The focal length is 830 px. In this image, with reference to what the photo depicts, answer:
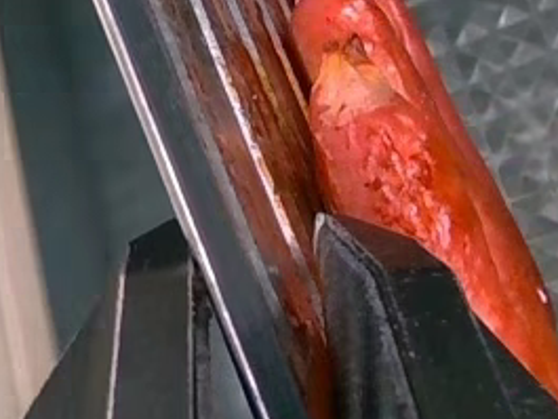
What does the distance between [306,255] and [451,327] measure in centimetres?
3.6

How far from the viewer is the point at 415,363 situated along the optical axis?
0.069m

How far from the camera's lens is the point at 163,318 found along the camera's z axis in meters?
0.073

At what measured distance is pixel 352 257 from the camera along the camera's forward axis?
0.275 ft

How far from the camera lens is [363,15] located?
14.8cm

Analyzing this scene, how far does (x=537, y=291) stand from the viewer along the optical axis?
0.383ft

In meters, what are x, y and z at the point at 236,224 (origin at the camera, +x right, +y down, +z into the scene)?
(-0.004, 0.002, 0.087)

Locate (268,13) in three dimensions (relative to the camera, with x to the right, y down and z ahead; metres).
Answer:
(-0.002, -0.035, 0.148)

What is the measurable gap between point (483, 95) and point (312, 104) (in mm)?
181

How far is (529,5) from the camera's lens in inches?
11.82

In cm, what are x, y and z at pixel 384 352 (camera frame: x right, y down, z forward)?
(0.9, 1.2, 7.3)

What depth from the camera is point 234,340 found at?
7.6cm

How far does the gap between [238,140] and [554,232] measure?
8.12 inches

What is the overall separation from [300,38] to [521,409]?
9.3 cm

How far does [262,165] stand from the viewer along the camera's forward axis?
0.108 m

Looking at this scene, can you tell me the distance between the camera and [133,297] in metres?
0.076

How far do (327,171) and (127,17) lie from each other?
4.8 centimetres
